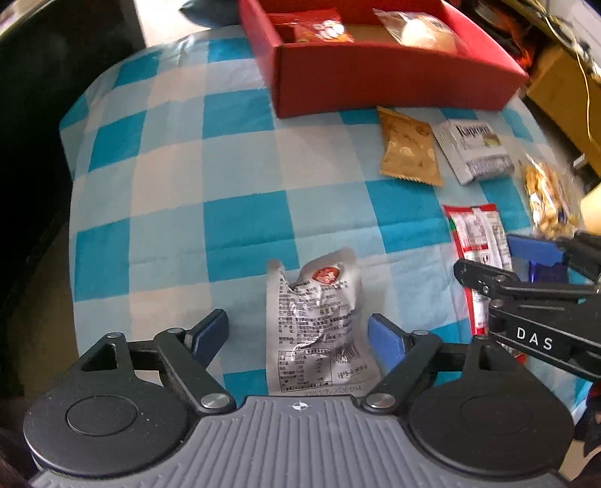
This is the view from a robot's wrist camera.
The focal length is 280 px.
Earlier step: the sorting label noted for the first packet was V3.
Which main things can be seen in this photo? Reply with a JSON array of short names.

["red box", "checked tablecloth", "silver packets", "brown packet", "red and white packet", "clear packet", "black gripper"]

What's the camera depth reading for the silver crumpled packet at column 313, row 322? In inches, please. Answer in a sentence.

The silver crumpled packet at column 313, row 322 lies at roughly 5.7 in from the camera.

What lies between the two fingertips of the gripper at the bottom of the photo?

A crumpled silver packet with printed text lies between the fingertips.

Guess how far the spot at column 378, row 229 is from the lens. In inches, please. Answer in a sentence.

In this image, the depth of the spot at column 378, row 229 is roughly 7.2 in.

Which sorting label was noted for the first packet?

The sorting label noted for the first packet was V3.

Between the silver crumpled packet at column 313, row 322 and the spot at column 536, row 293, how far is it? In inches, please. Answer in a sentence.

The segment joining the spot at column 536, row 293 and the silver crumpled packet at column 313, row 322 has a length of 4.6 in.

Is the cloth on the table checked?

Yes, it is checked.

